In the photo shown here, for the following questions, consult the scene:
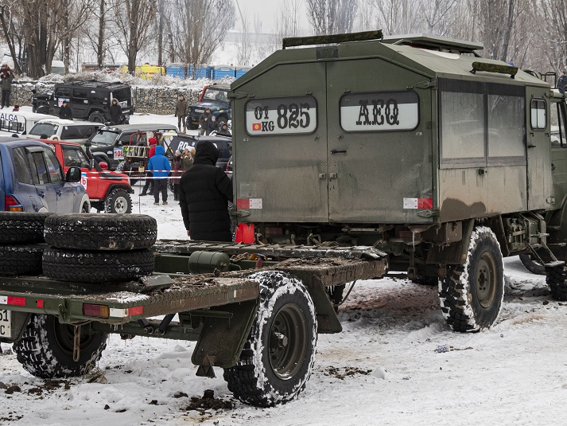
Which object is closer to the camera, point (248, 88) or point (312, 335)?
point (312, 335)

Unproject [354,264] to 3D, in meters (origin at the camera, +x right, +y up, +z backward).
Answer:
(0.59, -0.43, -7.63)

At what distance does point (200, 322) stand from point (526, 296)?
21.4 ft

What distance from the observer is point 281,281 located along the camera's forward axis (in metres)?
6.56

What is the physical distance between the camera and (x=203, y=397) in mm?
6591

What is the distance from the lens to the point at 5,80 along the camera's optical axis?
39616 mm

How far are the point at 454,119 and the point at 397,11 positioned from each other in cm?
4809

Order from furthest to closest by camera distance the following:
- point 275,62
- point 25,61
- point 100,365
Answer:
point 25,61 → point 275,62 → point 100,365

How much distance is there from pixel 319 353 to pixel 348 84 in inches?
104

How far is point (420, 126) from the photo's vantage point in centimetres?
861

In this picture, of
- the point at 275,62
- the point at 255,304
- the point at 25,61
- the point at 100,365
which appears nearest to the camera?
the point at 255,304

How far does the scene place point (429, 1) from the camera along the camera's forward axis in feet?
187

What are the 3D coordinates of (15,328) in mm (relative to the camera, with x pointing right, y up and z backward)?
(-1723, -742, -5802)

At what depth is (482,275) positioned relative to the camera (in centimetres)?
970

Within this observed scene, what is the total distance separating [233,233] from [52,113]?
92.4 ft

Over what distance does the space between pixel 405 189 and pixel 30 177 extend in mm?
4793

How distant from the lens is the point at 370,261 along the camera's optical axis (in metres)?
8.06

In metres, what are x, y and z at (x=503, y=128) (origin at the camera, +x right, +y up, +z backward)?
(2.40, 0.92, -9.98)

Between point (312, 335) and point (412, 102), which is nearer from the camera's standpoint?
point (312, 335)

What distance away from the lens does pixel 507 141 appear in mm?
10081

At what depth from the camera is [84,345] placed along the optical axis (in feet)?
24.3

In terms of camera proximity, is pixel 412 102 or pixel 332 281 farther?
pixel 412 102

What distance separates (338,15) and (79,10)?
15.1 meters
